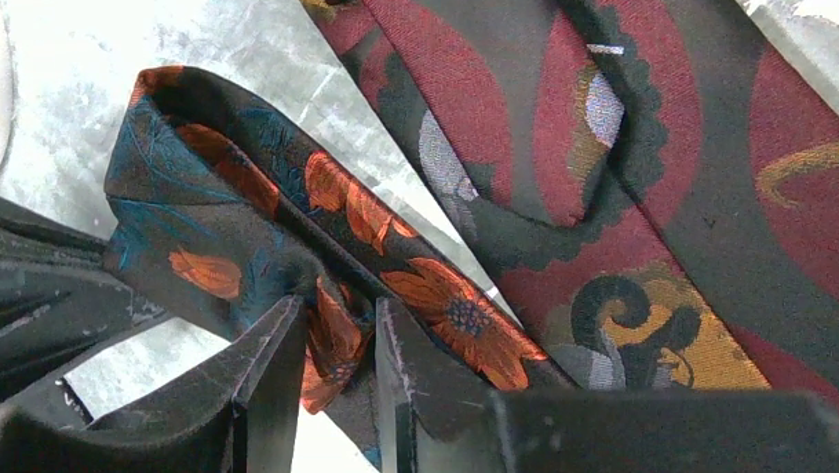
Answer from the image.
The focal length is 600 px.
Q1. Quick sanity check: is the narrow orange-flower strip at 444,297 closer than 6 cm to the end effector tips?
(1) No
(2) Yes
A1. 2

